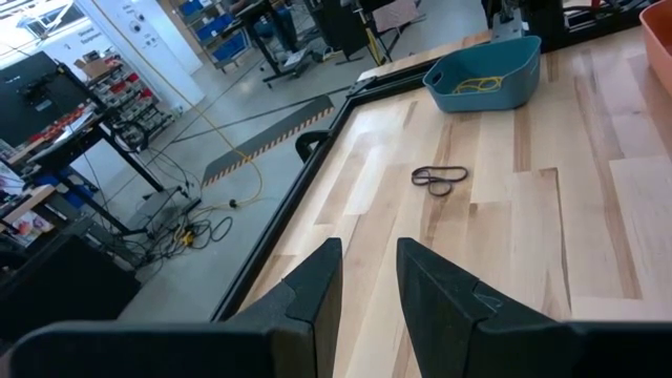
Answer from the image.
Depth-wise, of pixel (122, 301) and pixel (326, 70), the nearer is pixel (122, 301).
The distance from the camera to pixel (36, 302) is 1.9 meters.
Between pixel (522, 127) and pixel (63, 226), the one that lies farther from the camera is pixel (63, 226).
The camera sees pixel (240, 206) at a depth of 2.6 meters.
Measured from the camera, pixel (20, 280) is 1.9 meters away.
